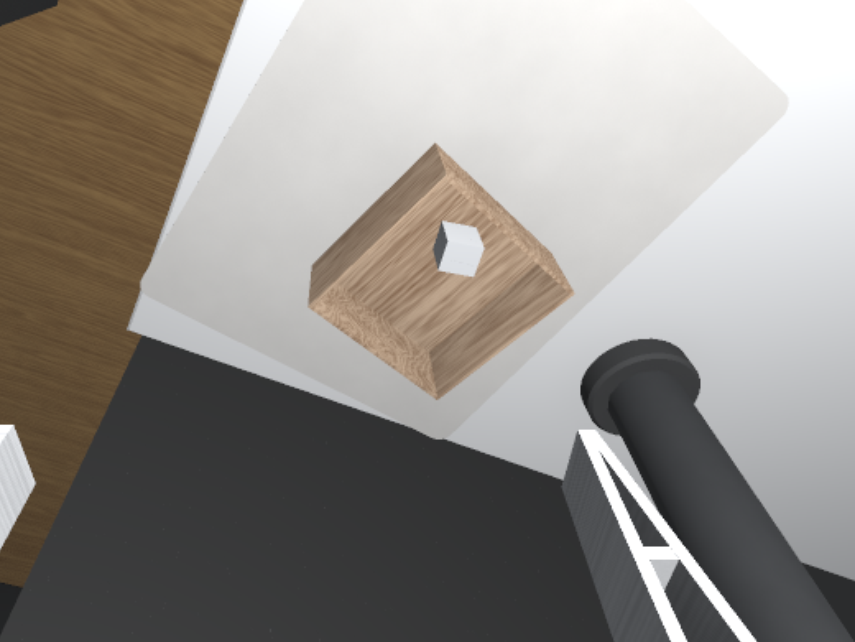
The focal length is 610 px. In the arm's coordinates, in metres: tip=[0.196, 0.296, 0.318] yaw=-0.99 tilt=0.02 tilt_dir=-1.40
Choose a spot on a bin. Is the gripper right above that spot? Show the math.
Bin: pixel (423, 300)
Spot straight below the gripper: (331, 82)
Offset right in the picture ~ 0.069 m
Offset up in the picture ~ -0.158 m
Picture right, in the arm's axes = (cos(yaw), sin(yaw)) = (cos(-0.99), sin(-0.99)) = (0.549, -0.836)
Picture up, in the arm's axes = (-sin(yaw), cos(yaw)) = (0.836, 0.549)
Move = offset right * picture right + offset up * picture up = 0.069 * (0.549, -0.836) + (-0.158) * (0.836, 0.549) = (-0.094, -0.144) m
New position = tip + move = (0.196, 0.296) + (-0.094, -0.144) = (0.102, 0.152) m
Length of the move = sqrt((-0.094)**2 + (-0.144)**2) = 0.172 m
Lined up (within 0.02 m)? 0.172 >= 0.02, so no
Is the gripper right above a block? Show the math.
Block: pixel (457, 249)
Spot straight below the gripper: (331, 82)
Offset right in the picture ~ 0.084 m
Offset up in the picture ~ -0.097 m
Picture right, in the arm's axes = (cos(yaw), sin(yaw)) = (cos(-0.99), sin(-0.99)) = (0.549, -0.836)
Picture up, in the arm's axes = (-sin(yaw), cos(yaw)) = (0.836, 0.549)
Move = offset right * picture right + offset up * picture up = 0.084 * (0.549, -0.836) + (-0.097) * (0.836, 0.549) = (-0.035, -0.123) m
New position = tip + move = (0.196, 0.296) + (-0.035, -0.123) = (0.161, 0.173) m
Length of the move = sqrt((-0.035)**2 + (-0.123)**2) = 0.128 m
Lined up (within 0.02 m)? 0.128 >= 0.02, so no
